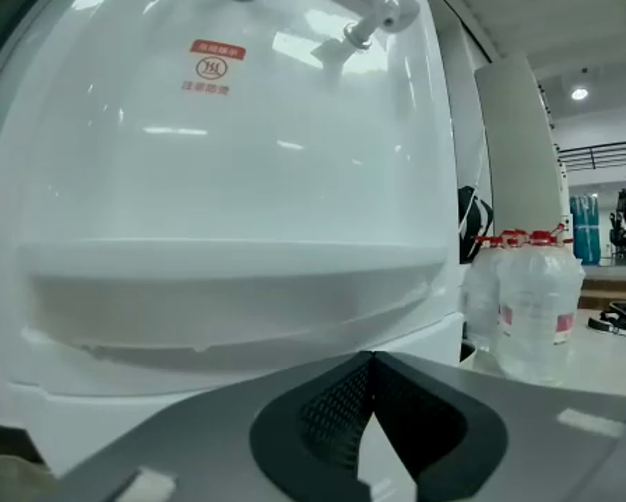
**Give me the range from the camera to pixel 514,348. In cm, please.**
46.2 cm, roughly.

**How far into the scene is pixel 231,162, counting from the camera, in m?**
Around 0.130 m.

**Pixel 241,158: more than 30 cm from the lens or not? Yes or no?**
No.

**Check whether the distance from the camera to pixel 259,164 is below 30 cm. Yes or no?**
Yes.

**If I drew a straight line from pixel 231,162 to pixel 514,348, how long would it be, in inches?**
I get 34.6 in.

